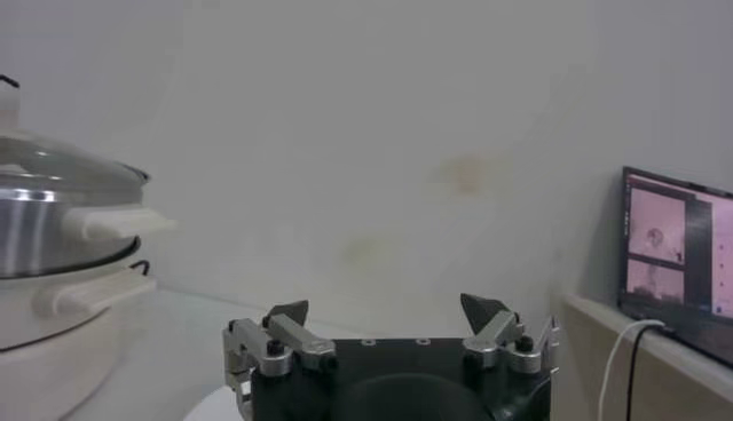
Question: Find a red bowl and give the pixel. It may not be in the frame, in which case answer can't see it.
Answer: can't see it

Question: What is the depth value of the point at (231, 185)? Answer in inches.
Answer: around 26.1 inches

